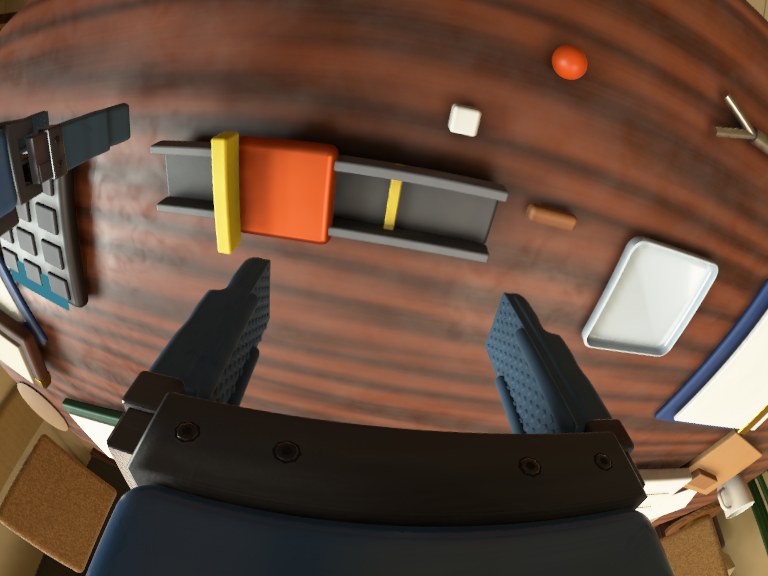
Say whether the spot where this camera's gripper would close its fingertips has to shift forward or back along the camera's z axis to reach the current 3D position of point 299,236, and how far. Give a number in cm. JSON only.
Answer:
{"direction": "forward", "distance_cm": 12.9}

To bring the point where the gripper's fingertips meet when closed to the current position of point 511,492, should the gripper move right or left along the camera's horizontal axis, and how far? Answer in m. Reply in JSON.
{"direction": "right", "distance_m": 0.021}

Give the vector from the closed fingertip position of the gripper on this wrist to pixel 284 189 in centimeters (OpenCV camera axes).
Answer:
(-7.2, -7.8, 10.7)

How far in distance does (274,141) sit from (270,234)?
0.074 metres

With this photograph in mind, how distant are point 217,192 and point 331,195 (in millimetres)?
82

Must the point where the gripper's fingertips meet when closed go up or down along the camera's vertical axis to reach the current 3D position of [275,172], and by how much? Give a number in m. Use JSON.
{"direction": "up", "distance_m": 0.089}

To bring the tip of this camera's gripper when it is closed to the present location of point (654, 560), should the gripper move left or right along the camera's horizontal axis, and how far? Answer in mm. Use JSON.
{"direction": "right", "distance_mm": 45}

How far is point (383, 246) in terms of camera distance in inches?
12.73

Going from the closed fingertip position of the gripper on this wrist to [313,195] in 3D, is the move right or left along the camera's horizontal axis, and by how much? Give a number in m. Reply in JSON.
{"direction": "left", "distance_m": 0.051}

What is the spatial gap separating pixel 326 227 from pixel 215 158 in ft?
0.316

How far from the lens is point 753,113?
0.201 metres

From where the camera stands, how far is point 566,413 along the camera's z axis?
0.090 meters

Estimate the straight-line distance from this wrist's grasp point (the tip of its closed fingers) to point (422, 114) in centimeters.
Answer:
17.2

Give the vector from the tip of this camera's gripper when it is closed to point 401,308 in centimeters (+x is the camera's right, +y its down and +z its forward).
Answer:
(1.6, 1.2, 20.7)

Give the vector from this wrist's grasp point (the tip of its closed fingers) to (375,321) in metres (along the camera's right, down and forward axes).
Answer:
(-0.009, 0.026, 0.219)

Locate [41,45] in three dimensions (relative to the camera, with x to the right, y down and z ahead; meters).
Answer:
(-0.348, -0.246, 0.212)

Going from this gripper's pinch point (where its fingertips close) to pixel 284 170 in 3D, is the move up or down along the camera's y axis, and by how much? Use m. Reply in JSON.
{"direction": "up", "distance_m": 0.090}

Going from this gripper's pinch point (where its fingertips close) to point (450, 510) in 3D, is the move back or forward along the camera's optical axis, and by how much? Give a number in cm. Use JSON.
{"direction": "back", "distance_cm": 10.2}

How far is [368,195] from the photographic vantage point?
0.921ft

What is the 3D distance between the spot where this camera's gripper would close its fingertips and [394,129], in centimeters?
16.8
